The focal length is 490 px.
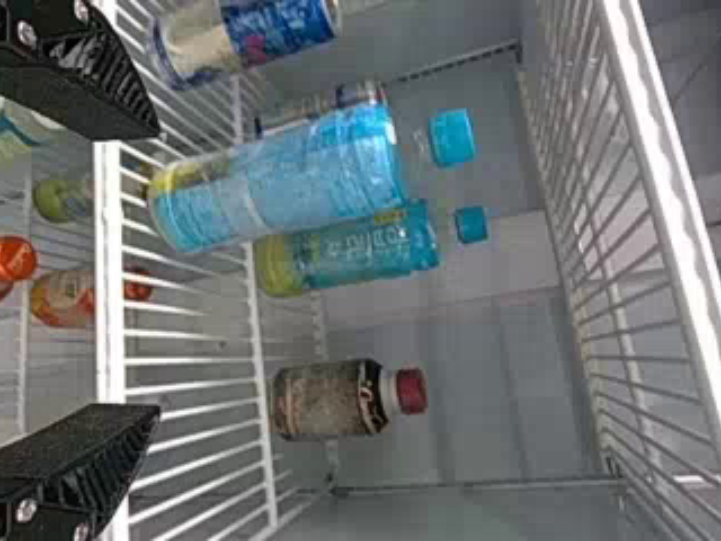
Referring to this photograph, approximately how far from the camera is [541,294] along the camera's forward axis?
0.537m

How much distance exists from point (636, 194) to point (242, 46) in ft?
1.343

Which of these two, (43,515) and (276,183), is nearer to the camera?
(43,515)

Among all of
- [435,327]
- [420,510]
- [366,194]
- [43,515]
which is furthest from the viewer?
[435,327]

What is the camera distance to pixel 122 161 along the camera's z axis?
516 mm

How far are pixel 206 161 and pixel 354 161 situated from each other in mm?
101

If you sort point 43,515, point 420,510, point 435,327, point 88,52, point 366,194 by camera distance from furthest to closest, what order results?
point 435,327, point 420,510, point 366,194, point 88,52, point 43,515

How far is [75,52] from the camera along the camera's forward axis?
0.400ft

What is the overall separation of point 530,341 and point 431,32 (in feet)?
1.144

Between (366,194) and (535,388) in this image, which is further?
(535,388)

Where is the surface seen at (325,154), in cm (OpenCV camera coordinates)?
(-2.0, -6.6, 27.7)

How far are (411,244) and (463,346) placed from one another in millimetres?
203

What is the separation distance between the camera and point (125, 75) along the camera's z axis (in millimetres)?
143

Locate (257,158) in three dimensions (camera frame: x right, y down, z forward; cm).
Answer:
(-6.2, -6.7, 29.1)

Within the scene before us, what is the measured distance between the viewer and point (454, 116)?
278 millimetres

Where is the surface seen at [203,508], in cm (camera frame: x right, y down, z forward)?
(-18.1, 27.4, 55.4)

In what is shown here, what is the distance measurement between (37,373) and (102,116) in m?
0.568

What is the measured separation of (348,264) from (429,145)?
16.0 cm

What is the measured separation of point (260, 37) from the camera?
12.80 inches

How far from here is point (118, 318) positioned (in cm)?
26.9

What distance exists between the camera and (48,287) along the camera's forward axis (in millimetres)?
508

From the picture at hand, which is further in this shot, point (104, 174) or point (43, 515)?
point (104, 174)

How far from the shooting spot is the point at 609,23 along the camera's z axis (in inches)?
8.58
